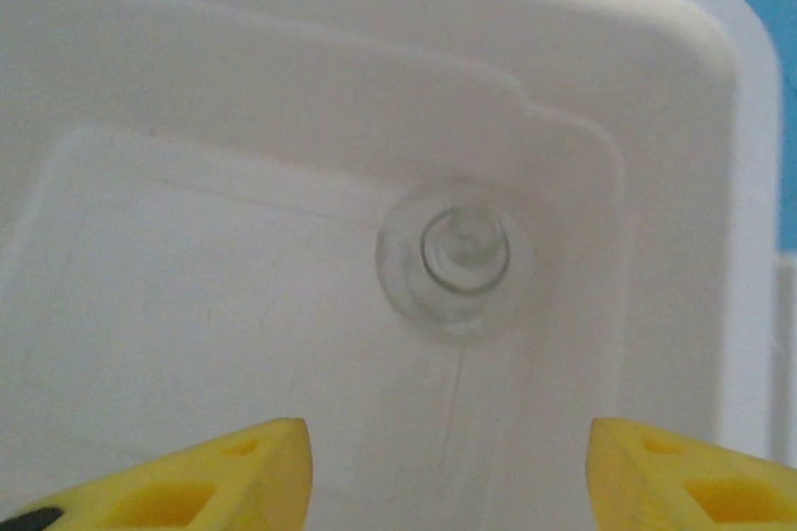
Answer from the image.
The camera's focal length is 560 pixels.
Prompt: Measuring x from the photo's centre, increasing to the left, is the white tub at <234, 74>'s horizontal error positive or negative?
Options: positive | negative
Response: positive

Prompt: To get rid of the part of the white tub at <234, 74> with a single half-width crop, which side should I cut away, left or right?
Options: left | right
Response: left

